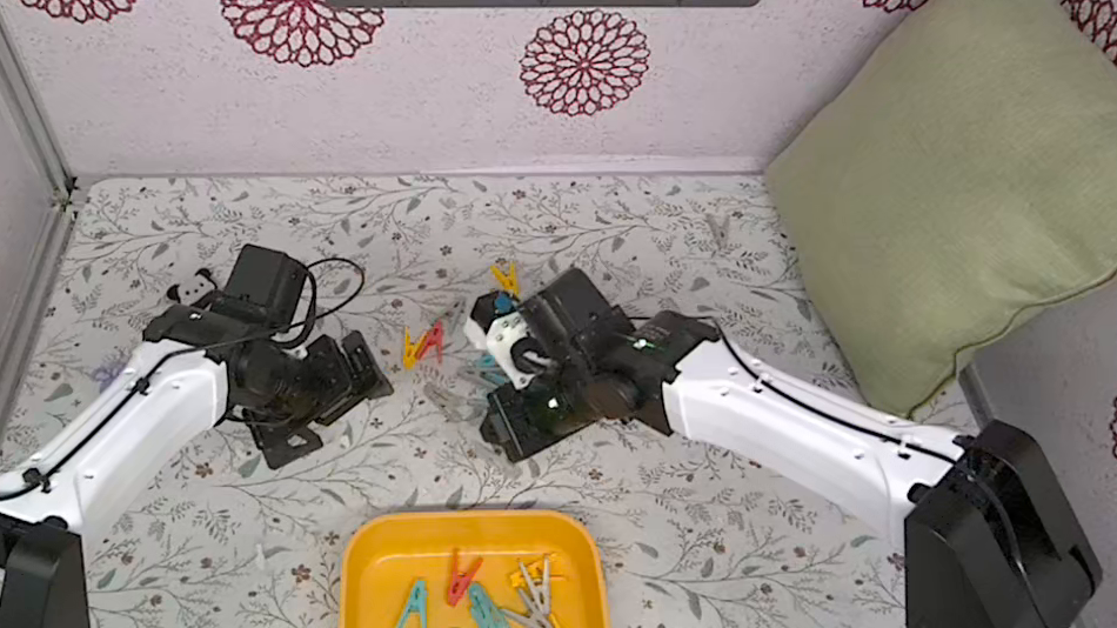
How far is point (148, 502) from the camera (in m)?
0.937
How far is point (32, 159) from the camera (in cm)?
121.1
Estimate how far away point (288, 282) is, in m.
0.728
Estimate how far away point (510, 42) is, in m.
1.126
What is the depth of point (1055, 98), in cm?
84.2
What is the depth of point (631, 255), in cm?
115.9
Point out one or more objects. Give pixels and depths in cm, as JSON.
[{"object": "teal clothespin", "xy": [417, 600], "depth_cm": 85.4}, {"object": "red clothespin back", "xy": [463, 576], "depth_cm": 87.3}, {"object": "green square pillow", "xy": [989, 160], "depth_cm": 87.3}, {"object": "yellow plastic storage tray", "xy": [433, 603], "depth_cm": 86.1}]
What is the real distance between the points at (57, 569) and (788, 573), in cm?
72.9
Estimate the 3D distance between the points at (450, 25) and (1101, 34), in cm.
69.8
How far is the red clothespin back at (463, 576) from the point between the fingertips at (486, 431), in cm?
15.0
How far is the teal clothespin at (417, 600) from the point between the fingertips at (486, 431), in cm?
17.7
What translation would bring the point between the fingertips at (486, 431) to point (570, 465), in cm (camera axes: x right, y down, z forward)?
10.0, 5.8, 10.4
